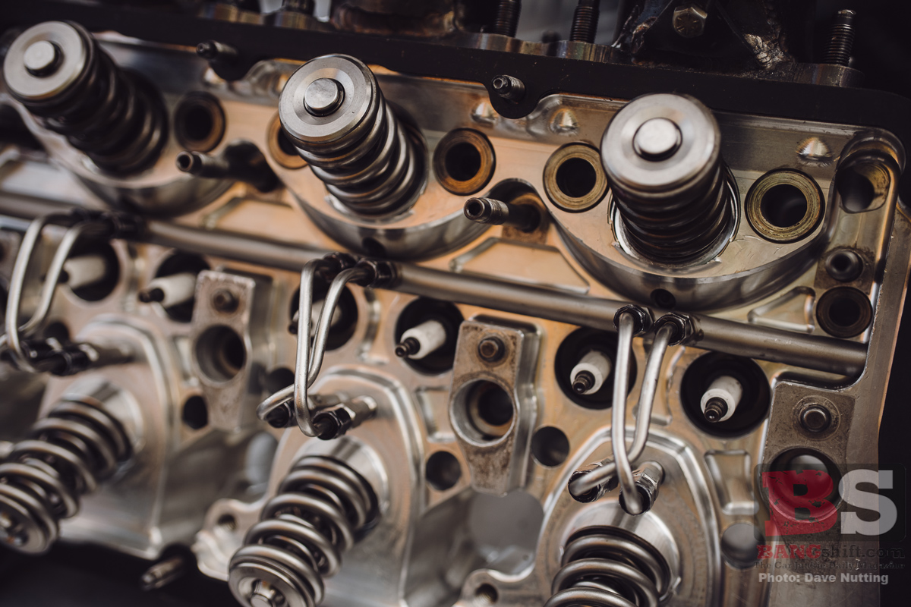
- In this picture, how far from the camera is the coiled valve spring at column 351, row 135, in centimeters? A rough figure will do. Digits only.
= 29
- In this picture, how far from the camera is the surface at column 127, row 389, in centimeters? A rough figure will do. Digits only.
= 39
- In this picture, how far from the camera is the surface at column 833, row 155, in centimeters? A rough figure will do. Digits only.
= 29
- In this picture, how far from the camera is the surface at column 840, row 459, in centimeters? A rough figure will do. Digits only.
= 29
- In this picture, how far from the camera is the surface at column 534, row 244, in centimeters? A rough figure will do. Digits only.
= 33
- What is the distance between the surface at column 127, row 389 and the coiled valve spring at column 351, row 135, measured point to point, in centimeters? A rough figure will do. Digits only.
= 17
